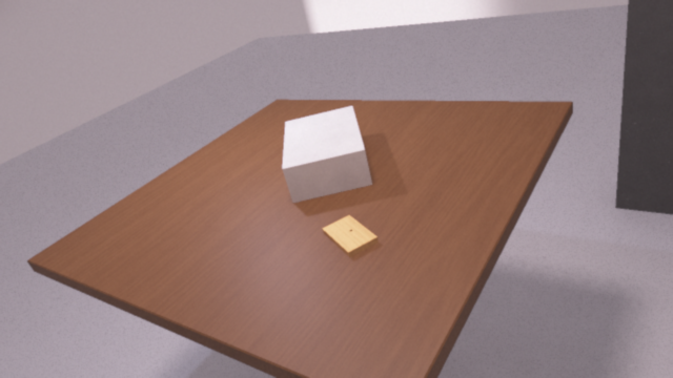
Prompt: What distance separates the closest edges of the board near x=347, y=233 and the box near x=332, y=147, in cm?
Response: Approximately 10.0 cm

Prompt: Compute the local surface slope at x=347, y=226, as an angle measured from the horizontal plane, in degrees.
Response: Approximately 0°

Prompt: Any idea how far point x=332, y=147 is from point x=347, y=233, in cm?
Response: Approximately 20.2 cm

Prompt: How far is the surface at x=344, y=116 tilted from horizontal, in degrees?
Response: Approximately 0°

